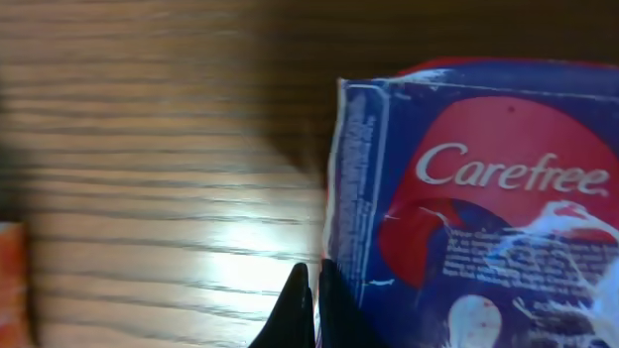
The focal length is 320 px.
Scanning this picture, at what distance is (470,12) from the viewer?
4.34 inches

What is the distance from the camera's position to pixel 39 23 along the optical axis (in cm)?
10.8

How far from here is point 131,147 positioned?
0.395 feet

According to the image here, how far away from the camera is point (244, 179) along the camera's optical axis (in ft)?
0.41

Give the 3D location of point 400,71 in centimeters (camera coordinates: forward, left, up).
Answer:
(11.4, -3.2, 3.6)

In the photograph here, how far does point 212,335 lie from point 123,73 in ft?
0.38

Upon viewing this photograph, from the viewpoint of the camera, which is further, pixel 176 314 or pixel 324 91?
pixel 176 314

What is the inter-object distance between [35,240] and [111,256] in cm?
3.1

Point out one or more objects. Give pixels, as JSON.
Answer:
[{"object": "purple-blue Carefree package", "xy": [488, 192]}]

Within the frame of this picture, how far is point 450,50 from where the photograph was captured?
0.372 ft

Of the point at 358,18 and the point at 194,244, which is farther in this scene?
the point at 194,244

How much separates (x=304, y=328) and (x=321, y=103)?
3.11 inches

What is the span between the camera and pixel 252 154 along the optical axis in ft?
0.40

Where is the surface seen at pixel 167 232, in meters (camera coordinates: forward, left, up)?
(0.130, 0.058, -0.024)

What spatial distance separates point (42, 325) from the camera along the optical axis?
14.1 cm

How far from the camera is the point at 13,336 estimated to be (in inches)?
5.22

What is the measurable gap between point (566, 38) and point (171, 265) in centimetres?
17.3
